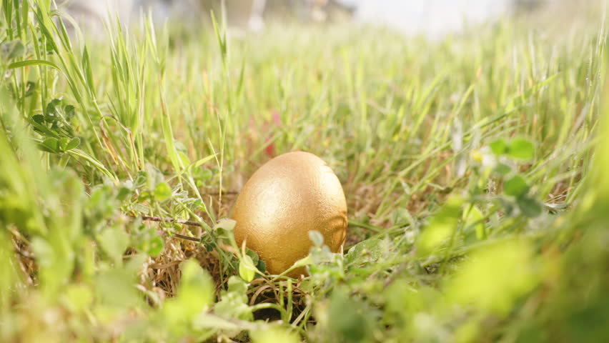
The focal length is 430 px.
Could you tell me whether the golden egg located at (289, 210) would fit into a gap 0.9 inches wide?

nope

